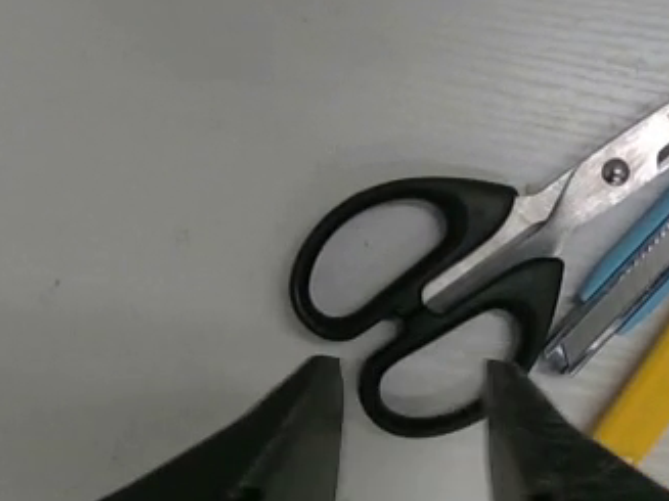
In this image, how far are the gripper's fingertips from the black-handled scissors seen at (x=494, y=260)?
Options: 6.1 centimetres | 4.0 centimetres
6.1 centimetres
